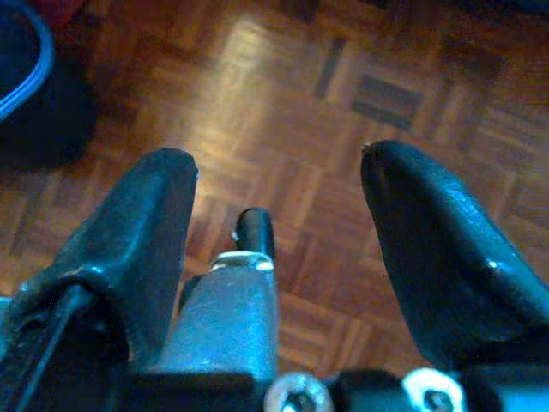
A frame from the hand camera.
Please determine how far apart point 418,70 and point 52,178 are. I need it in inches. about 29.0 inches
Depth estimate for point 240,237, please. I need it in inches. about 24.4 inches
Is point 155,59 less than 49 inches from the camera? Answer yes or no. yes
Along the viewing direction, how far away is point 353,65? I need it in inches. about 25.5 inches
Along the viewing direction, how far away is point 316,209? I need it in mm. about 662 millimetres
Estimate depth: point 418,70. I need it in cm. about 64.9 centimetres
